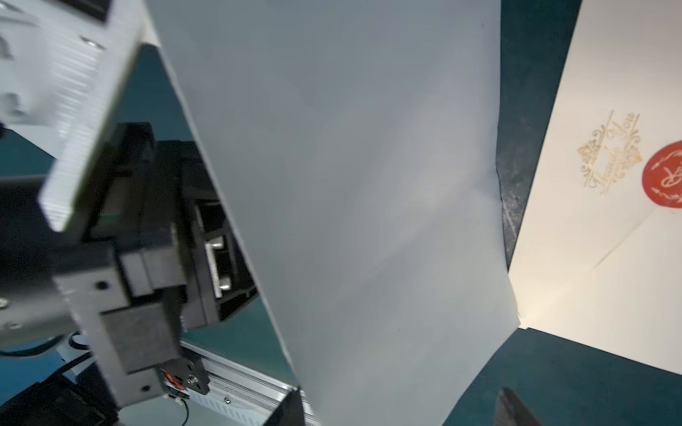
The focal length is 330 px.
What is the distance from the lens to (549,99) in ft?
0.447

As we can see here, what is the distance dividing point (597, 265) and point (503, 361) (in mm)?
94

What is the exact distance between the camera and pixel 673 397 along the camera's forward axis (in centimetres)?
16.3

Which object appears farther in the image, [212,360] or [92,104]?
[212,360]

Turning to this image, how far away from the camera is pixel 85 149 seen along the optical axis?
0.319 ft

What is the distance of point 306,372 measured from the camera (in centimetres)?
10.0

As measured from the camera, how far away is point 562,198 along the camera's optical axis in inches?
5.86

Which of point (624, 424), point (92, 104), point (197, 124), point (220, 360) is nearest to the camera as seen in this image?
point (197, 124)

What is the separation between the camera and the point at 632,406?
0.585 feet

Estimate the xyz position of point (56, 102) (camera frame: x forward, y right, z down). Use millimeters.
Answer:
(114, -83, -30)

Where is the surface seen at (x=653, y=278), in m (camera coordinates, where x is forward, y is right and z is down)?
(0.142, 0.157, 0.030)

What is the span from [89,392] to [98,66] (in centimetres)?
44.6

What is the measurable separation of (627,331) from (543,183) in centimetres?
9.7

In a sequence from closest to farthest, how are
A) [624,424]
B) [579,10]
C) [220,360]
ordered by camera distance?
[579,10]
[624,424]
[220,360]

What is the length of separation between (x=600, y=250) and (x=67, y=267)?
0.684ft

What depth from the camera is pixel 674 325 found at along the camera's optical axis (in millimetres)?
146

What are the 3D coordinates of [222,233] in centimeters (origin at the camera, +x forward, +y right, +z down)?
(13.6, -4.4, 0.7)

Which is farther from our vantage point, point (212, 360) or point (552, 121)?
point (212, 360)

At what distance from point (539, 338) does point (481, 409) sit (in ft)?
0.292

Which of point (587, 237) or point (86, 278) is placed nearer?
point (86, 278)

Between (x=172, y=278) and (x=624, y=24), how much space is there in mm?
180

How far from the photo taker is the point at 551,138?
0.463ft

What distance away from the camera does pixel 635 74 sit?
0.117 metres
